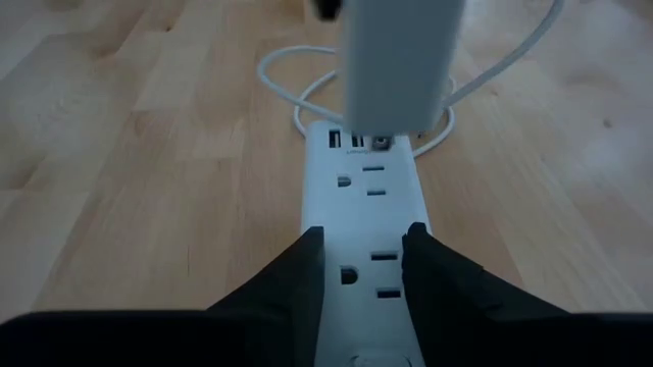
- which of the spot at (509, 161) and the white power strip at (364, 194) does the camera see from farther away
- The spot at (509, 161)
- Using depth, how far is the white power strip at (364, 194) from the spot at (480, 271), in cm?
- 5.3 cm
- Checking: how far is the spot at (223, 195) from my camera right now, in cm?
- 17.9 cm
- Say whether the spot at (347, 287) sits closer to the lens than the spot at (480, 271) does.
- No
- The spot at (344, 176) vs the spot at (448, 249), which is nearer the lens?
- The spot at (448, 249)
- Distance from the spot at (509, 161) to the spot at (223, 195), in cm?
- 15.8 cm
- Guess how far the spot at (153, 218) is from the lens. (Unit: cm)
- 17.1 cm
- Between the spot at (344, 176) and the spot at (153, 218), what's the distance, in cm?
- 10.8 cm
